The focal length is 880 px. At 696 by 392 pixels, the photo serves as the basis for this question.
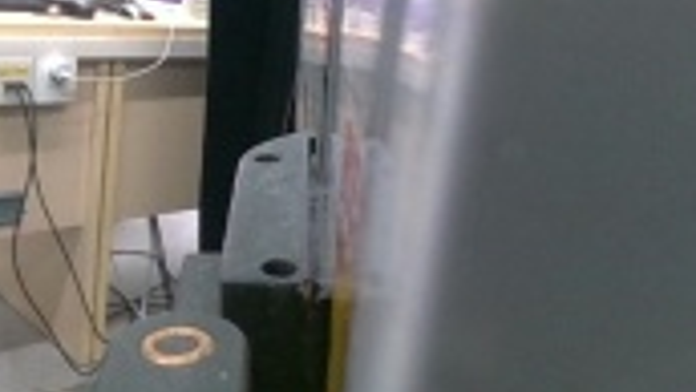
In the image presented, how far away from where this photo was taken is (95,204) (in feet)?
5.851

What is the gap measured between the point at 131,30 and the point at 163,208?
0.403 m

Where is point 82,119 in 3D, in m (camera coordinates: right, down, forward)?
(-0.522, -0.152, 1.697)

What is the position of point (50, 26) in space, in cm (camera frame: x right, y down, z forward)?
(-56.3, -32.1, 161.8)

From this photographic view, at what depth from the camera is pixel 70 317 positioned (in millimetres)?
1880

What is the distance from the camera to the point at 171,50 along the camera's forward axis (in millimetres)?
1786

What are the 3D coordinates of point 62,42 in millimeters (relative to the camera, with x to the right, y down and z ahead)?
(-535, -288, 1607)

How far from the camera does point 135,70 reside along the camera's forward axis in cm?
174.2

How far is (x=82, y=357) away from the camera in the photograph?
1.898 meters

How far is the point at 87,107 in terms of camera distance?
1.693 metres

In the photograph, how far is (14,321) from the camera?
2.026 meters

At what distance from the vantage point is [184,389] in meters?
0.072

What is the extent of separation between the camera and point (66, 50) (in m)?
1.621
